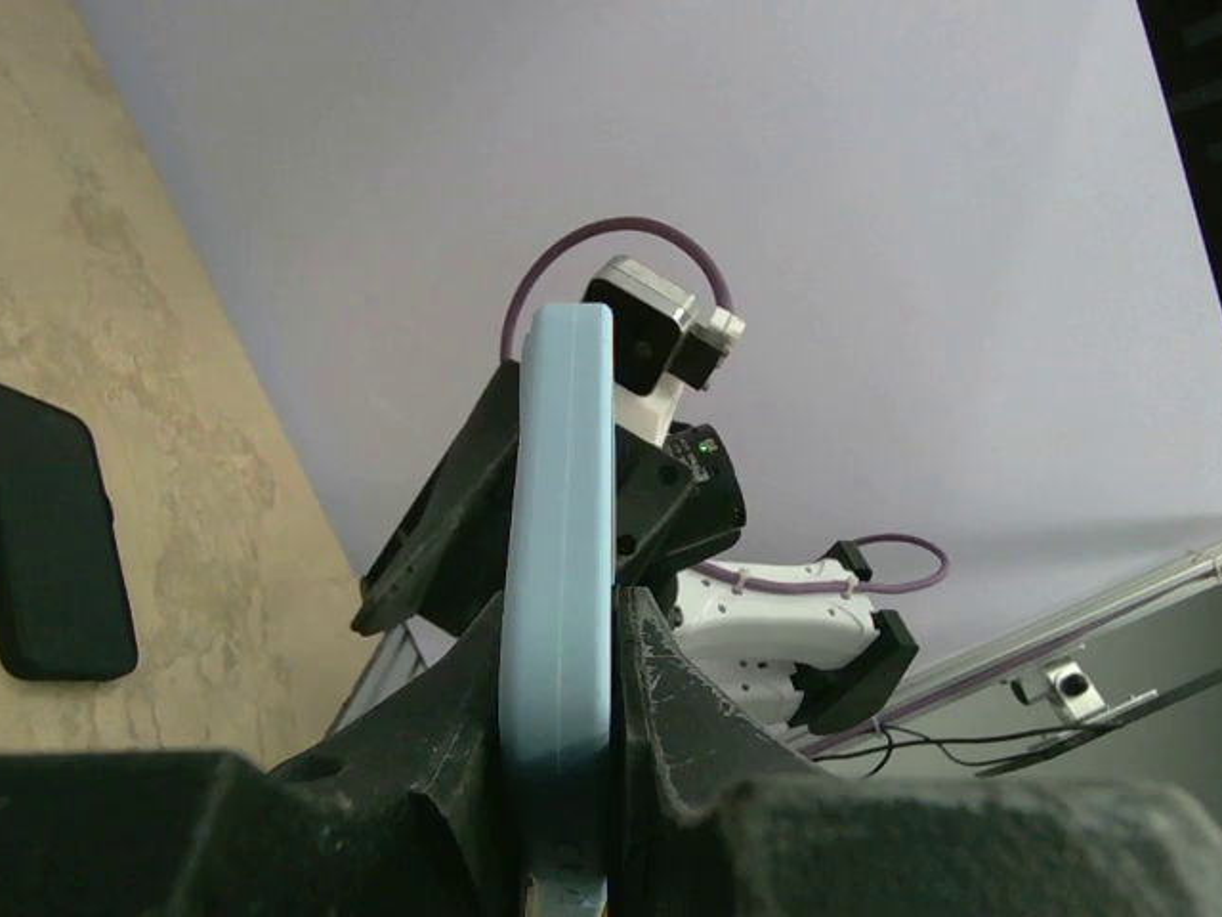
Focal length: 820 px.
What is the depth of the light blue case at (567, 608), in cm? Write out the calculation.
True span ≈ 1.2 cm
Endpoints: (505, 608), (610, 609)
Span in pixels = √((610 − 505)² + (609 − 608)²) = 105 px
Depth = focal length × true span ÷ span in pixels = 820 × 1.2 ÷ 105 = 9.4 cm
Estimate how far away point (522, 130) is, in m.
0.77
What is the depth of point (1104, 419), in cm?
84.9
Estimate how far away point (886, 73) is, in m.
0.78
